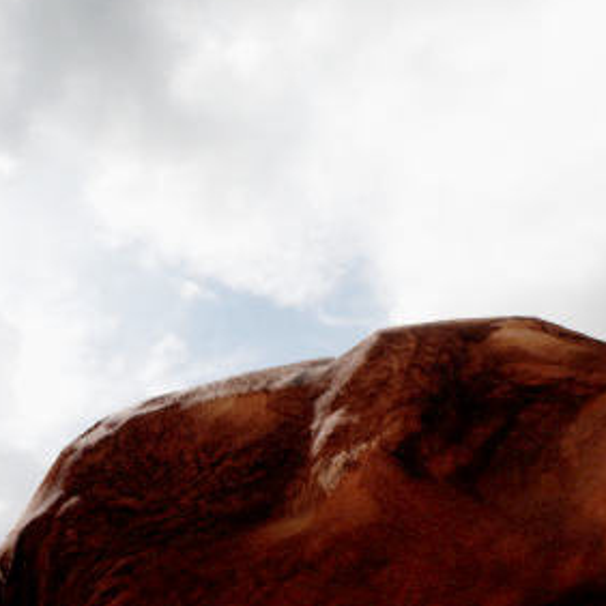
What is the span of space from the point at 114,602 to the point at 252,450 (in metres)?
3.31

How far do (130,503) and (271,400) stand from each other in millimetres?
3086

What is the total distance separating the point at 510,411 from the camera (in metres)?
8.65

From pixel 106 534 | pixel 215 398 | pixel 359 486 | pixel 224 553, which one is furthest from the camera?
pixel 215 398

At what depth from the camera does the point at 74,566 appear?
1034 cm

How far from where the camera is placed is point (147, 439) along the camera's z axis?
1240 centimetres

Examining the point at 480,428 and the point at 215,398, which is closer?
the point at 480,428

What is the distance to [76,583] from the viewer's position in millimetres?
10130

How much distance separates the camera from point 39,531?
11.3 metres

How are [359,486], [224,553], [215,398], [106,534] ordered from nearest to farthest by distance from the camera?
[359,486] → [224,553] → [106,534] → [215,398]

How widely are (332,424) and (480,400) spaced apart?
200cm

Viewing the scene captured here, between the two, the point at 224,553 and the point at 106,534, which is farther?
the point at 106,534

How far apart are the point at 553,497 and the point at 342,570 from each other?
2404 millimetres

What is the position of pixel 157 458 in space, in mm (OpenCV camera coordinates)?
(-2653, 2869, 11953)

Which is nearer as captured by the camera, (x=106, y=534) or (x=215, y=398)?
(x=106, y=534)

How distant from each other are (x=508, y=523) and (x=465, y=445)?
122 centimetres

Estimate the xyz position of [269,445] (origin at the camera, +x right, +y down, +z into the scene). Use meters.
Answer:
(-0.56, 2.35, 10.80)

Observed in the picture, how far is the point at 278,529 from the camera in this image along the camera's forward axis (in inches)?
347

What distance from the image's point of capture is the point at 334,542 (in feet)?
25.8

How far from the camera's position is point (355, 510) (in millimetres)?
8003

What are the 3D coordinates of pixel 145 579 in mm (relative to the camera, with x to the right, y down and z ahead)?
(-2244, 3940, 9034)

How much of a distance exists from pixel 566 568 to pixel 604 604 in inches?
18.7

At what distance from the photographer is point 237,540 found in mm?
9135
